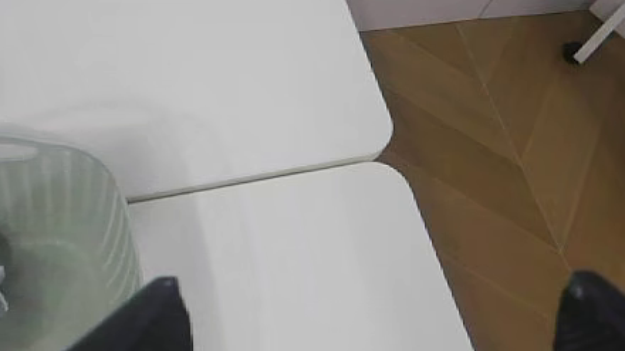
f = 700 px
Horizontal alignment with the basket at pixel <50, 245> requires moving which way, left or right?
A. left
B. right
A
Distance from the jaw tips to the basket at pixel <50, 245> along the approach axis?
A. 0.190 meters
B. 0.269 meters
B
